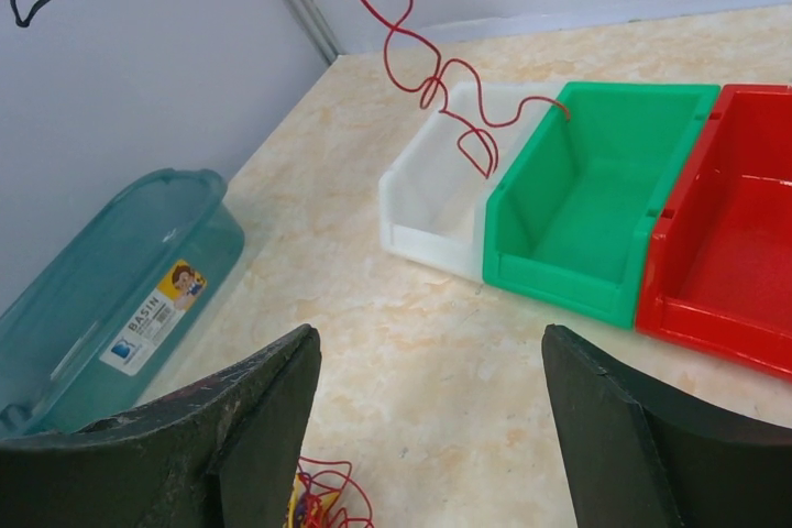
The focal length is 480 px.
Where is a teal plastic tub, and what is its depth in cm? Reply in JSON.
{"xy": [576, 200], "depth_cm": 42.4}
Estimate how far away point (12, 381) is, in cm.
57.6
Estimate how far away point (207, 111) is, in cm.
73.8
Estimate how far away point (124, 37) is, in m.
0.637
